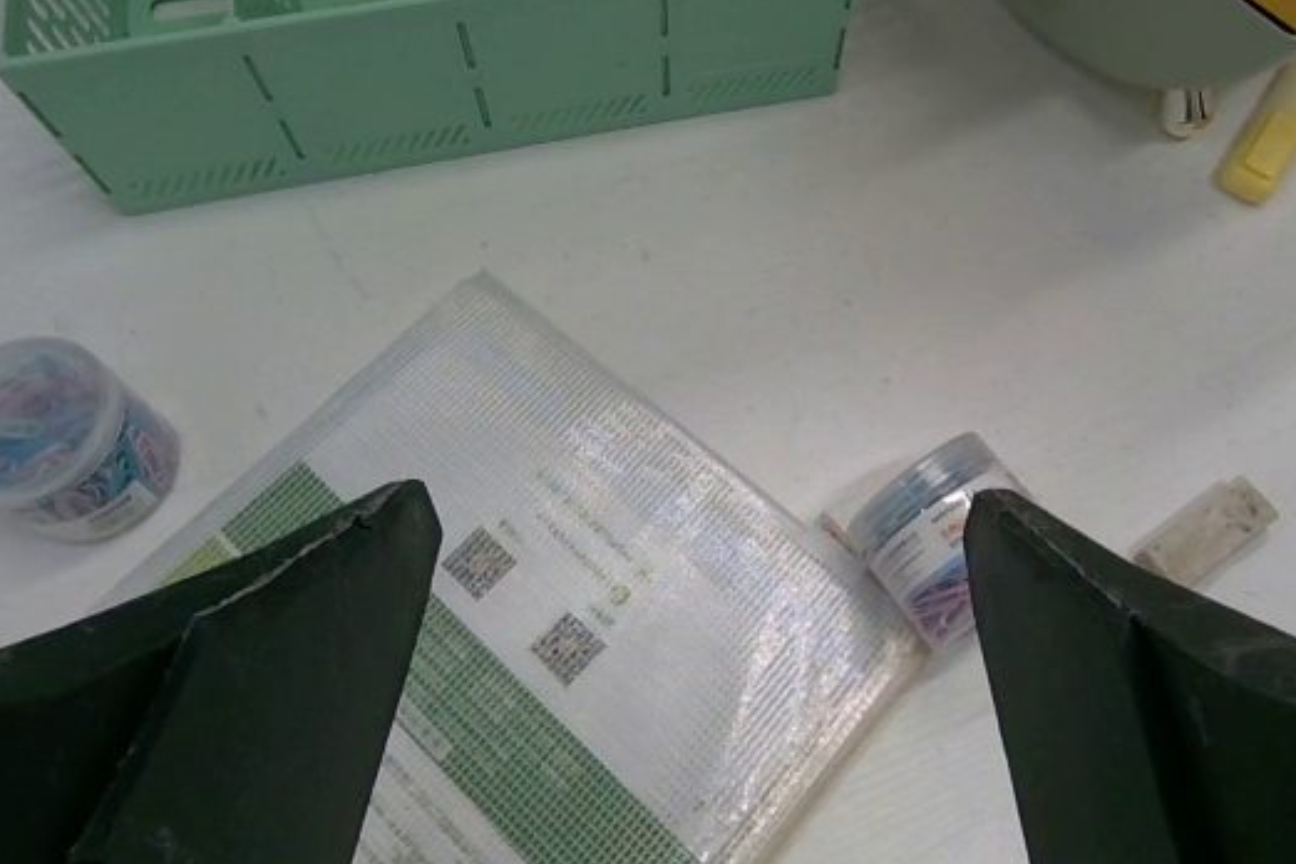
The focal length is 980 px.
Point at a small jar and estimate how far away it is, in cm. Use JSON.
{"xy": [58, 440], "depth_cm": 32.5}
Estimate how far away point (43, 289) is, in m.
0.403
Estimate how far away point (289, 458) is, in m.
0.374
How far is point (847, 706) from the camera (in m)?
0.339
